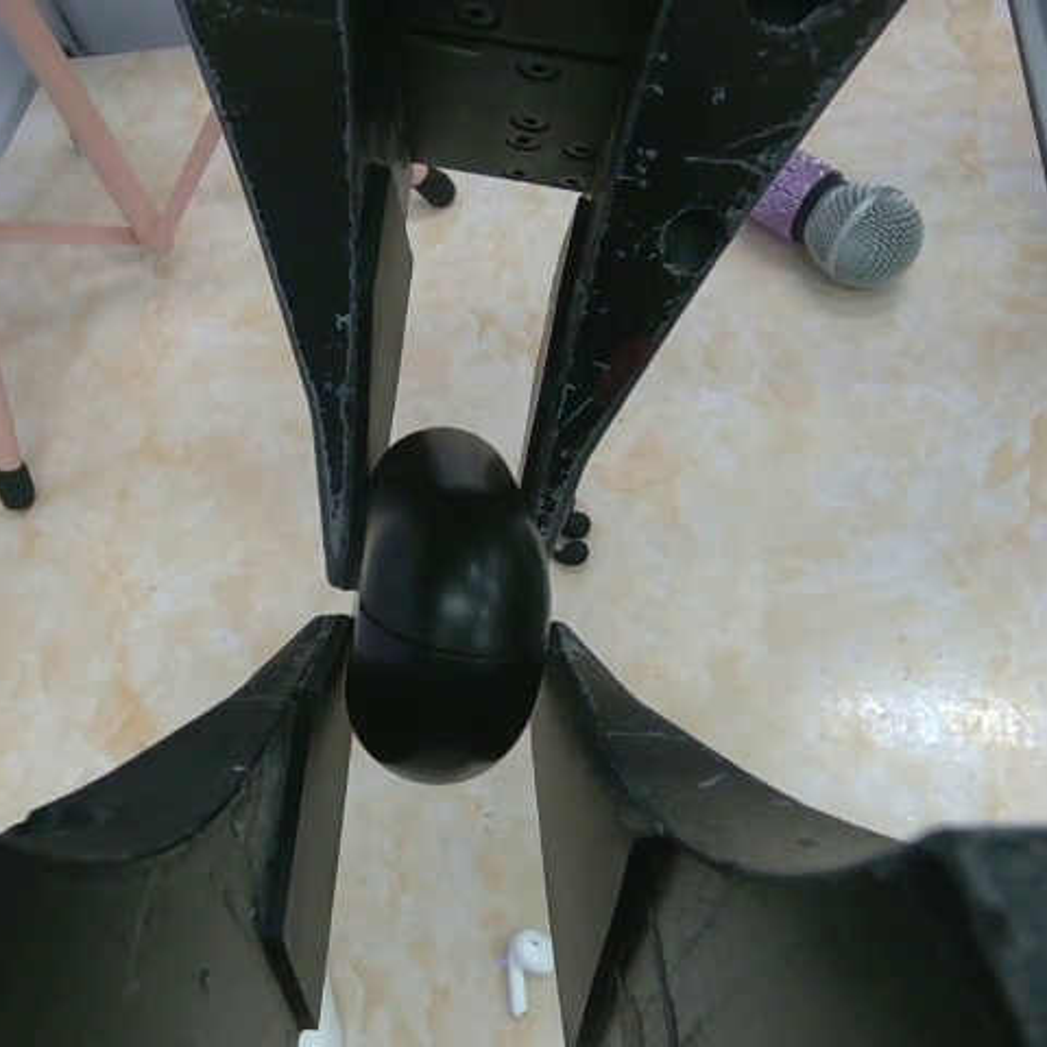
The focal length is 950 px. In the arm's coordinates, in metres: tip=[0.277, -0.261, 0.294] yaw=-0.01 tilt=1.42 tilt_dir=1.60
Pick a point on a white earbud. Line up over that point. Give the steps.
White earbud: at (531, 954)
Spot straight below the gripper: (434, 645)
Gap right in the image ≈ -0.028 m (measured in the arm's xy plane; from this camera angle, the point appears right of the landing spot)
Gap up in the image ≈ -0.014 m
Image right, in the arm's axes = (cos(yaw), sin(yaw)) = (cos(-0.01), sin(-0.01)) = (1.000, -0.010)
Image up, in the arm's axes = (-sin(yaw), cos(yaw)) = (0.010, 1.000)
Move = gap right · image right + gap up · image up = -0.028 · (1.000, -0.010) + (-0.014) · (0.010, 1.000) = (-0.028, -0.014) m
New position = tip + move = (0.277, -0.261) + (-0.028, -0.014) = (0.249, -0.275) m
Length of the move = √((-0.028)² + (-0.014)²) = 0.031 m
Lined up already (within 0.02 m)? 0.031 ≥ 0.02, so no
